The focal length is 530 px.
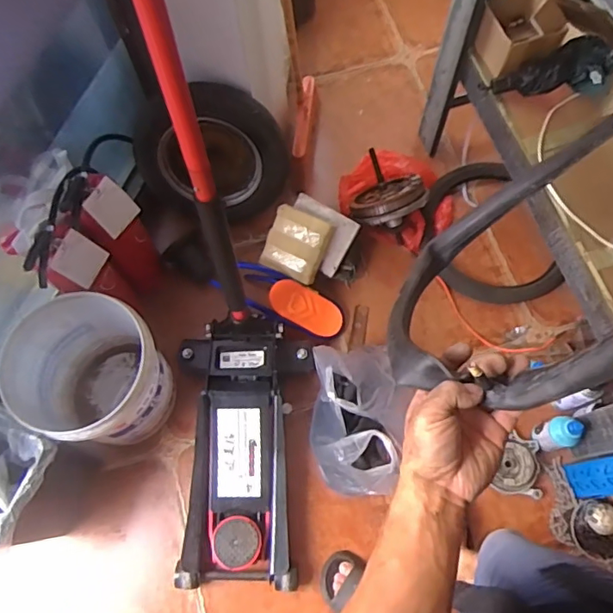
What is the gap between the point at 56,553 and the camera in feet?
4.860

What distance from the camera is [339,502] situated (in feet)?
4.166

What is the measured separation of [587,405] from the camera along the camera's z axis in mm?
1201

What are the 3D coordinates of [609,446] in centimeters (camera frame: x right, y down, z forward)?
(62.3, 28.8, 109.3)

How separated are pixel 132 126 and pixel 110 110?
6.6 cm

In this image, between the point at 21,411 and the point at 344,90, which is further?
the point at 344,90

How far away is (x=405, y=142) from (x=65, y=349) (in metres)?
1.097

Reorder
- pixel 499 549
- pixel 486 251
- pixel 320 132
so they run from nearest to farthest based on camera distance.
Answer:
pixel 499 549
pixel 486 251
pixel 320 132

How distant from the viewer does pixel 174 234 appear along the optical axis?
1511 mm

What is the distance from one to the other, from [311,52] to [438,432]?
62.16 inches

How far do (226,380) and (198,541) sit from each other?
1.165 ft

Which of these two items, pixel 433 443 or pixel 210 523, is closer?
pixel 433 443

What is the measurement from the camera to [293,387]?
1323mm

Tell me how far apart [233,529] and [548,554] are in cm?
69.1

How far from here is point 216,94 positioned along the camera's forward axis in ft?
3.937

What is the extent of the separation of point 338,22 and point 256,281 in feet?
2.951

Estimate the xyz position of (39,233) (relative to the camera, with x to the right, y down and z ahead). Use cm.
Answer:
(-55.1, -15.0, 109.4)

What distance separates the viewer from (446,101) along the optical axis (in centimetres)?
137.5

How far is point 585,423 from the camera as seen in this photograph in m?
1.142

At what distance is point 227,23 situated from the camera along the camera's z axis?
3.635ft

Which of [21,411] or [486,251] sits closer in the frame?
[21,411]

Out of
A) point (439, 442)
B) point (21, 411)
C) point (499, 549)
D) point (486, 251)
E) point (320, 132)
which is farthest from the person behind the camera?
point (320, 132)

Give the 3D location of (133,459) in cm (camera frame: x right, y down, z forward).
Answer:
(-44.3, 39.0, 135.7)
